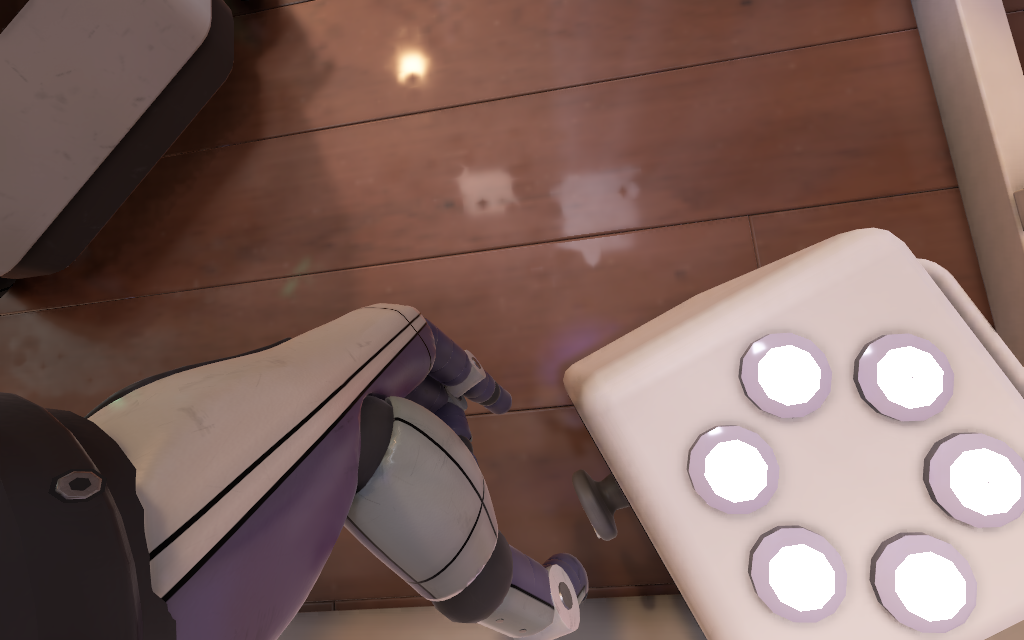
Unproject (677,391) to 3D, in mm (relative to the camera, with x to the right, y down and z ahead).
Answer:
(60, 26, 133)

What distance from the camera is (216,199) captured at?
13.98 inches

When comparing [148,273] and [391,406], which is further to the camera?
[148,273]

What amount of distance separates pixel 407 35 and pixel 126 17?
0.670ft

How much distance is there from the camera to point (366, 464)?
73mm

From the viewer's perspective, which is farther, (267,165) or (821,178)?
(267,165)

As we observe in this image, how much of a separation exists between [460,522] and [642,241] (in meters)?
0.282

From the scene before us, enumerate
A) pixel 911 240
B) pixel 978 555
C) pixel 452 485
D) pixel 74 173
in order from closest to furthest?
pixel 452 485 → pixel 978 555 → pixel 74 173 → pixel 911 240

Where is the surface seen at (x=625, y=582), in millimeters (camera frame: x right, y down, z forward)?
(88, 204, 284)

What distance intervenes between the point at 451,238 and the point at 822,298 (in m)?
0.265

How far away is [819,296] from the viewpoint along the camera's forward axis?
5.18 inches

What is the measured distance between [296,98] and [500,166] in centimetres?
21.7

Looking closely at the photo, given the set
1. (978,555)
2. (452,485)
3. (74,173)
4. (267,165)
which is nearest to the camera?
(452,485)

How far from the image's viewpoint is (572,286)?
0.311m

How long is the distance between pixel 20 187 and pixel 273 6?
0.904ft

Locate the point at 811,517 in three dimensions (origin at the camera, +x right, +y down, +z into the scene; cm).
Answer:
(10.2, 6.7, 12.5)

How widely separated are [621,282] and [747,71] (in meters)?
0.215

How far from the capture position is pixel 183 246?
353mm

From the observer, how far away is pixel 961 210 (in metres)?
0.288

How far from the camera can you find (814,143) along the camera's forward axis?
30.4 centimetres

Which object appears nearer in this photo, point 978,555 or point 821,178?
point 978,555

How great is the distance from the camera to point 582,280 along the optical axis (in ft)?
1.021

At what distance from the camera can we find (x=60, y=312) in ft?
1.177
